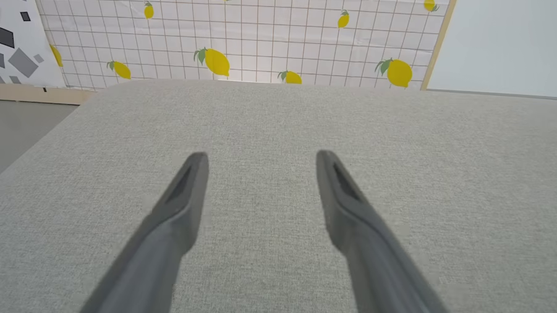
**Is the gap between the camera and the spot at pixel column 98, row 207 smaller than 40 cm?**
Yes.

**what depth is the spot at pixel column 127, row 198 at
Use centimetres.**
About 26.5 cm.

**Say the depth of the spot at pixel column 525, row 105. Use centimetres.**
About 47.0 cm.

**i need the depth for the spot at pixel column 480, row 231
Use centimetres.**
About 25.8 cm.

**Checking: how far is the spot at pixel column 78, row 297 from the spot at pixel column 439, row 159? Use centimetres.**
About 34.4 cm.

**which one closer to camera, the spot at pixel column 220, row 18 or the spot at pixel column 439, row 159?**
The spot at pixel column 439, row 159.

